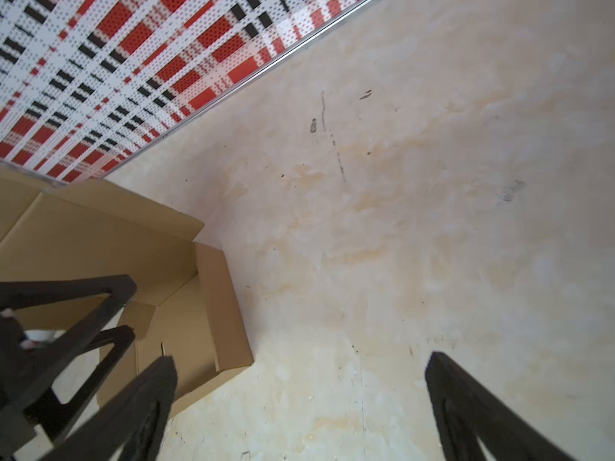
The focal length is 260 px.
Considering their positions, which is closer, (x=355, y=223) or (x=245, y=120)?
(x=355, y=223)

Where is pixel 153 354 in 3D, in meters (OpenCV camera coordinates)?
(-0.231, 0.174, 0.381)

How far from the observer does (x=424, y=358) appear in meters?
0.224

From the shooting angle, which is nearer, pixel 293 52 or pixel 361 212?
pixel 361 212

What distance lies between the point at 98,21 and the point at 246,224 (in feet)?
1.303

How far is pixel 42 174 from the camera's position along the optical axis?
67.7cm

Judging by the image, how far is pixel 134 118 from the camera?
22.49 inches

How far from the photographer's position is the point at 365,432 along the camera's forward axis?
230 mm

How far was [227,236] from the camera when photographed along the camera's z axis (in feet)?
1.232

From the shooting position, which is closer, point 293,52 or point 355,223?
point 355,223

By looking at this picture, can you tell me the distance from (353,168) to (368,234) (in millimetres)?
79

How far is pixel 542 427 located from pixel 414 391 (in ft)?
0.262

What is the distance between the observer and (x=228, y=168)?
419 mm

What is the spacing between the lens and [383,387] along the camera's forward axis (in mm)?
232

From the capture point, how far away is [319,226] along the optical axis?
307 mm

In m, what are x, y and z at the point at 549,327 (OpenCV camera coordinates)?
(0.174, 0.065, 0.194)

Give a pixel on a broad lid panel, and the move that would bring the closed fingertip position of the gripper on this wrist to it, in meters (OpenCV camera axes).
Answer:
(84, 235), offset (-0.215, -0.044, 0.150)

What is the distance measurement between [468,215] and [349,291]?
0.127m
